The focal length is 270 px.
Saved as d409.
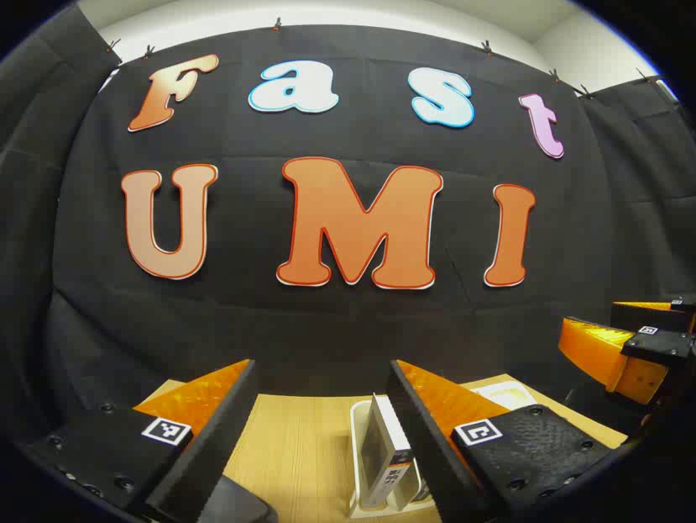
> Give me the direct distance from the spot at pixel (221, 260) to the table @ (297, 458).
The distance separating the spot at pixel (221, 260) and the table @ (297, 458) is roughly 0.545 metres.
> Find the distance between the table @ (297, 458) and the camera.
The photo places the table @ (297, 458) at a depth of 0.419 metres.
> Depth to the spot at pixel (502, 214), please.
The depth of the spot at pixel (502, 214) is 0.606 metres.
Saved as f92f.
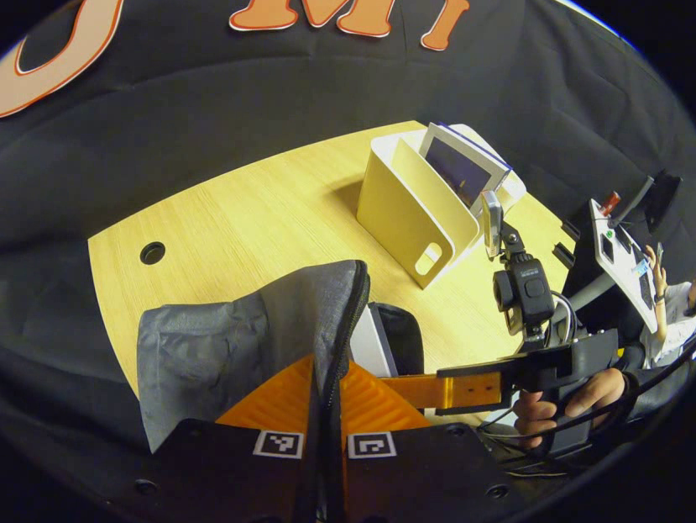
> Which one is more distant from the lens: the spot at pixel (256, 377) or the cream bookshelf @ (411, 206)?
As for the spot at pixel (256, 377) and the cream bookshelf @ (411, 206), the farther away is the cream bookshelf @ (411, 206).
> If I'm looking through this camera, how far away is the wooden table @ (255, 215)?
Seen from the camera, the wooden table @ (255, 215) lies at a depth of 0.504 metres.
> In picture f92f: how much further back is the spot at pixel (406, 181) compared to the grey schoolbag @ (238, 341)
Measured from the camera, the spot at pixel (406, 181) sits behind the grey schoolbag @ (238, 341) by 0.132 metres.
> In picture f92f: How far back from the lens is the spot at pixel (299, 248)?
The distance from the camera to the spot at pixel (299, 248) is 0.481 metres.
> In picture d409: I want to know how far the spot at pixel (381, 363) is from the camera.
The estimated depth of the spot at pixel (381, 363) from the camera is 0.662 metres.
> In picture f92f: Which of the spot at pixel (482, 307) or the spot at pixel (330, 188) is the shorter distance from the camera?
Of the spot at pixel (482, 307) and the spot at pixel (330, 188), the shallower in depth is the spot at pixel (482, 307).
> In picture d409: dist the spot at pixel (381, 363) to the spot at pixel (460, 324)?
The estimated distance from the spot at pixel (460, 324) to the spot at pixel (381, 363) is 0.236 metres.
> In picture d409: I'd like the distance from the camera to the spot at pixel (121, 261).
From the lens, the spot at pixel (121, 261) is about 0.563 metres away.
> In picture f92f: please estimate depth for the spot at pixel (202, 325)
The spot at pixel (202, 325) is at a depth of 0.337 metres.
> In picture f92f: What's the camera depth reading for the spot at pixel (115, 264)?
The photo places the spot at pixel (115, 264) at a depth of 0.379 metres.
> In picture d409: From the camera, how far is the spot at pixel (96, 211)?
The camera sees the spot at pixel (96, 211) at a depth of 0.531 metres.
